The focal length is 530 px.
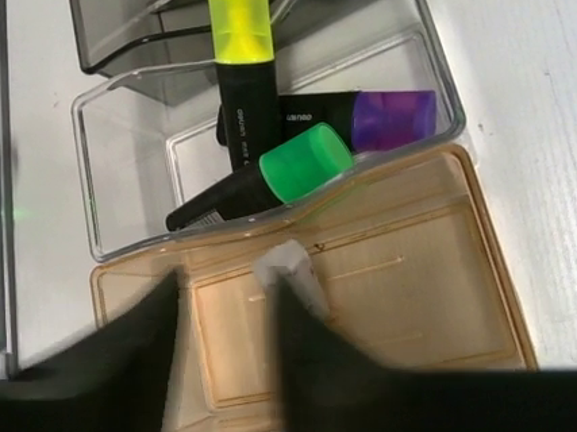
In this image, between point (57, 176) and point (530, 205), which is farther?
point (57, 176)

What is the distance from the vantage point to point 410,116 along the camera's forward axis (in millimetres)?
224

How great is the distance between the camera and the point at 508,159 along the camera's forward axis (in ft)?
0.728

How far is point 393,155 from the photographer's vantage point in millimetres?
175

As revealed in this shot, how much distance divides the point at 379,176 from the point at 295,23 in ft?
0.414

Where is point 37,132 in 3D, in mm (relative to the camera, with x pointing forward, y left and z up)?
(348, 171, 57)

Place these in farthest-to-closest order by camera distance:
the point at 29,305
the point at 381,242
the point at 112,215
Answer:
the point at 29,305
the point at 112,215
the point at 381,242

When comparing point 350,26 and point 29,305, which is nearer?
point 350,26

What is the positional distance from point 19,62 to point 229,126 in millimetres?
221

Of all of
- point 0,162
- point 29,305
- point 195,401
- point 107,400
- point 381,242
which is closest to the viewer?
point 107,400

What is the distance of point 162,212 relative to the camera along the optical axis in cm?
29.4

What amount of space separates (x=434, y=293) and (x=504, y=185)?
0.053m

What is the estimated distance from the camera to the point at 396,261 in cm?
23.5

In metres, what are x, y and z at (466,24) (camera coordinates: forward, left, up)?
(0.236, -0.077, 0.083)

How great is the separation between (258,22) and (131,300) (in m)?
0.133

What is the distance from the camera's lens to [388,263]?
0.775 ft

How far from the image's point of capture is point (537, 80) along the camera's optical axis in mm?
221

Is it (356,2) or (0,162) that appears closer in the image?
(356,2)

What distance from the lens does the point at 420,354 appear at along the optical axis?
0.741 ft

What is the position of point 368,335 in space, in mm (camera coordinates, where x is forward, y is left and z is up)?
(236, -35, -53)

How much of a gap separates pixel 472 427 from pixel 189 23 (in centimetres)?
30.3

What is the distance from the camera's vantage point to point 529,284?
21.3 cm

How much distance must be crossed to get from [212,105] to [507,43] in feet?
0.480
